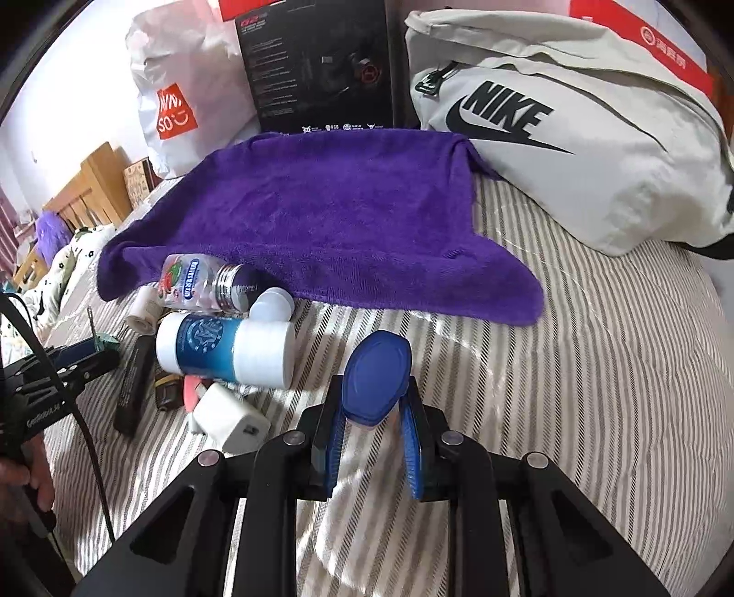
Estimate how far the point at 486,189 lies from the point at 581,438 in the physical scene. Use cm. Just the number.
23.1
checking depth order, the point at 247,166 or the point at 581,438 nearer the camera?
point at 581,438
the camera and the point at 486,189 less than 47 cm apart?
yes
